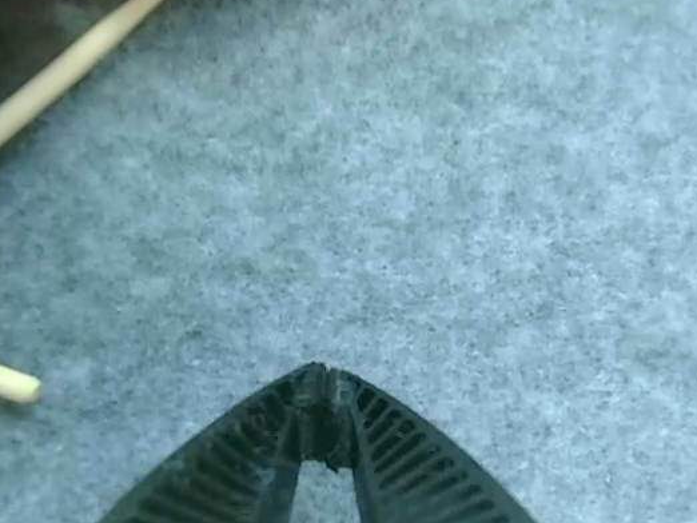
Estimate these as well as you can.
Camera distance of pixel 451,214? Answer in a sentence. Looking through the camera, pixel 451,214 is about 5.6 in away.
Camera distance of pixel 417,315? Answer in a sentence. Looking through the camera, pixel 417,315 is about 5.4 in away.
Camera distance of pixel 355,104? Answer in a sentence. Looking through the camera, pixel 355,104 is about 5.6 in away.
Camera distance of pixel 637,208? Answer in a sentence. Looking through the camera, pixel 637,208 is about 5.7 in away.
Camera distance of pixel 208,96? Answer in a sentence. Looking through the camera, pixel 208,96 is about 5.6 in away.
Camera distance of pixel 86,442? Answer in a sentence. Looking through the camera, pixel 86,442 is about 5.1 in away.
